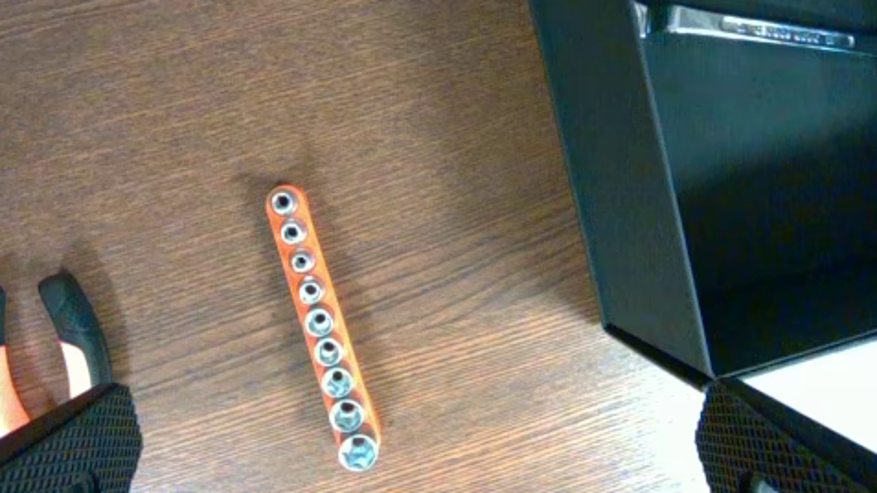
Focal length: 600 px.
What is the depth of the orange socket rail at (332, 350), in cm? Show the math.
Physical span ≈ 12.0 cm
Edge pixels: (283, 185), (367, 469)
Span in pixels = √((367 - 283)² + (469 - 185)²) = 296 px
Distance from the camera = focal length × physical span / span in pixels = 600 × 12.0 / 296 = 24.3 cm
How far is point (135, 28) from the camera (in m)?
0.251
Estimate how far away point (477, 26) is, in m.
0.263
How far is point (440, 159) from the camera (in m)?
0.263
